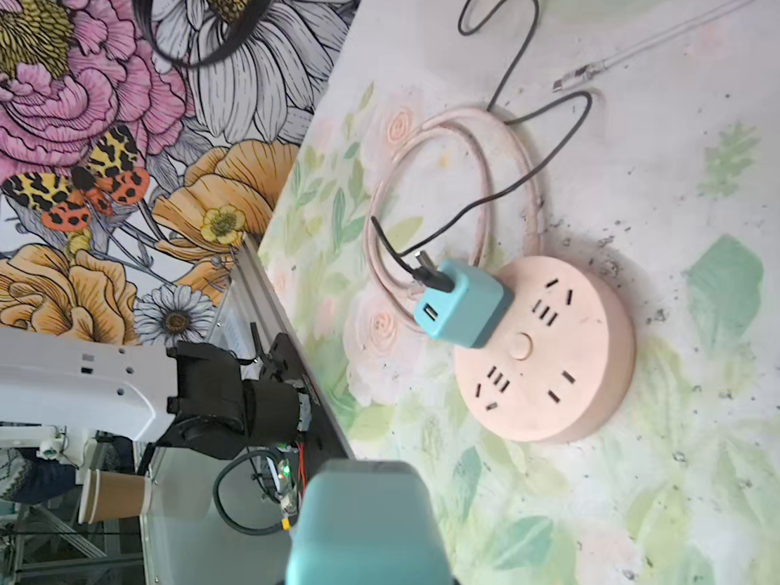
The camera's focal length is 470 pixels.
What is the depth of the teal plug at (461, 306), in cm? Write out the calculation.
Real span ≈ 4.2 cm
Edges: (441, 339), (483, 271)
Apparent span = sqrt((483 - 441)^2 + (339 - 271)^2) = 80 px
Depth = focal length * real span / apparent span = 470 * 4.2 / 80 = 24.7 cm
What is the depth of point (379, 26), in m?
0.497
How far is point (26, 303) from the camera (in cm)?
62.9
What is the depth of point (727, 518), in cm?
21.0
